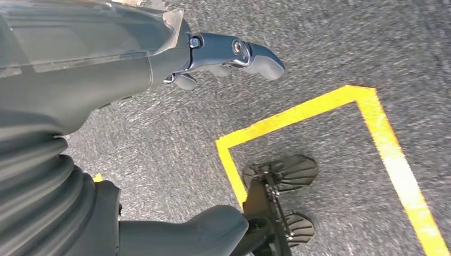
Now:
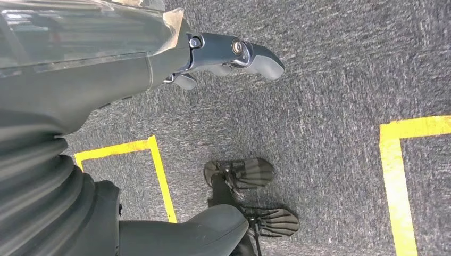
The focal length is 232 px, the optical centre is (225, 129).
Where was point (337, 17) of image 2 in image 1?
out of view
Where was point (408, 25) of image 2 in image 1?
out of view
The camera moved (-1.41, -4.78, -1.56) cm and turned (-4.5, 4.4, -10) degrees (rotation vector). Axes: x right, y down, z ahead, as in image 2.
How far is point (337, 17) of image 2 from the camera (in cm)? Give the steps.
Same point in image 1: out of view, so can't triangulate
Depth ≈ 42.5 cm
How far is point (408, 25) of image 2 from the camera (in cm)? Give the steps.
Same point in image 1: out of view, so can't triangulate
Depth ≈ 39.0 cm
